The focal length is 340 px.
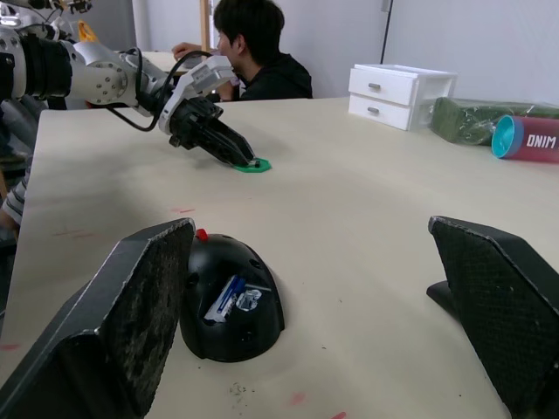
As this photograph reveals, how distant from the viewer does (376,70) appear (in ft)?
2.25

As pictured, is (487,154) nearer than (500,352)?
No

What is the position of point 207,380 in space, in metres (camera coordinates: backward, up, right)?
(-0.167, -0.086, -0.036)

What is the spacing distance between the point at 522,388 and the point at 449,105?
2.126 feet

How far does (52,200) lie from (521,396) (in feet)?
1.25

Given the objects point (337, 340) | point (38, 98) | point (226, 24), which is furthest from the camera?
point (226, 24)

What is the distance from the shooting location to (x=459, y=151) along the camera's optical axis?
58.0 cm

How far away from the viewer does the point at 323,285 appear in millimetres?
237

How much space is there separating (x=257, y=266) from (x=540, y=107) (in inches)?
23.28

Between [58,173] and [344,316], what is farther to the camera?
[58,173]

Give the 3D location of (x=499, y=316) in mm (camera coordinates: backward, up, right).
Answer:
(-71, -23, 45)

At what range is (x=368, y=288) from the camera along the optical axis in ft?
0.77

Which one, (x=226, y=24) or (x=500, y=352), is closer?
(x=500, y=352)

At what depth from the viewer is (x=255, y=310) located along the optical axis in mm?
186

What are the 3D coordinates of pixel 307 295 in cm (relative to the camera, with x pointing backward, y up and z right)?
(-22.8, -6.0, 1.7)

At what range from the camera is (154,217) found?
310mm

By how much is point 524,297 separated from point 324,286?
177 millimetres

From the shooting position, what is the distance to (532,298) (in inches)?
2.44

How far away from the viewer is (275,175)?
16.67 inches

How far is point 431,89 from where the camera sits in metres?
0.65

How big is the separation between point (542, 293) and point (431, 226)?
4.5cm

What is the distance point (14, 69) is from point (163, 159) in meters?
0.18

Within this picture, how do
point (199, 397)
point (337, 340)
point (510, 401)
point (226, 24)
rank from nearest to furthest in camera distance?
point (510, 401) < point (199, 397) < point (337, 340) < point (226, 24)
